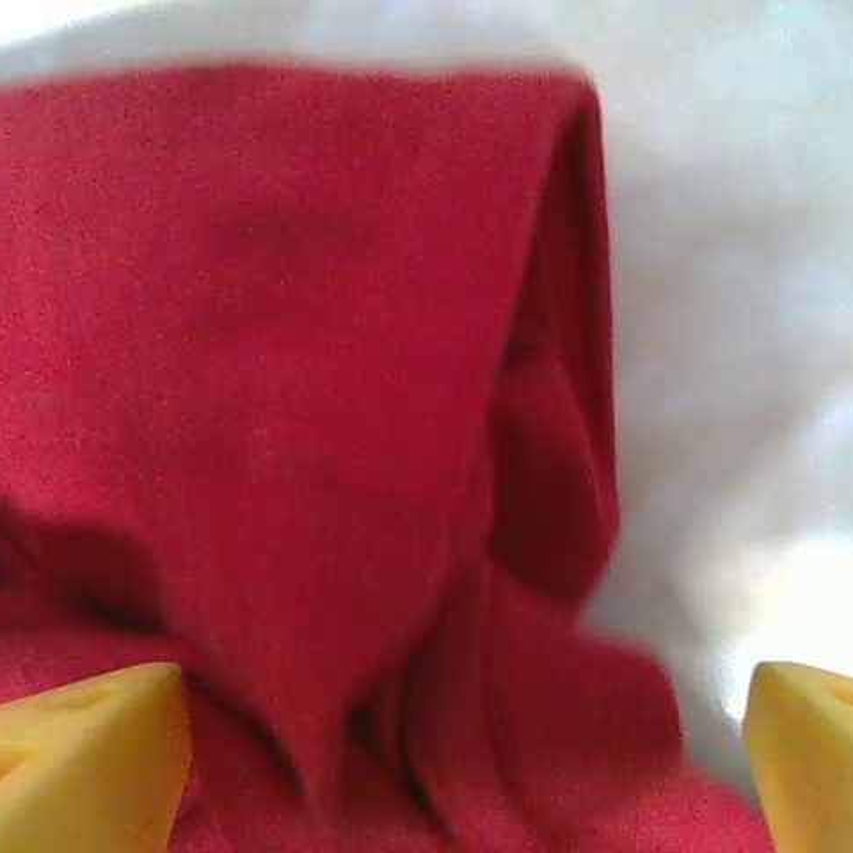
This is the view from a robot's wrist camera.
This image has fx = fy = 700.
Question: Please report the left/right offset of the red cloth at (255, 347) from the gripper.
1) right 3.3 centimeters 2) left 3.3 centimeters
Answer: 2)

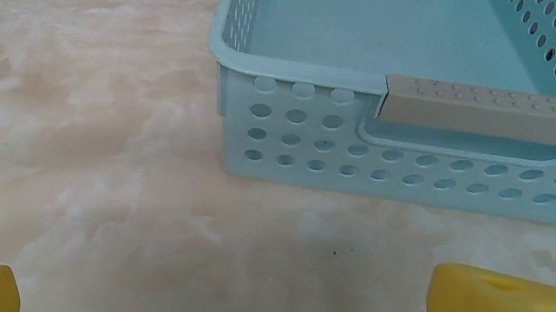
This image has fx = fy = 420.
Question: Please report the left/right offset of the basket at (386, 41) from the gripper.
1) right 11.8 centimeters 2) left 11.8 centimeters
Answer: 1)

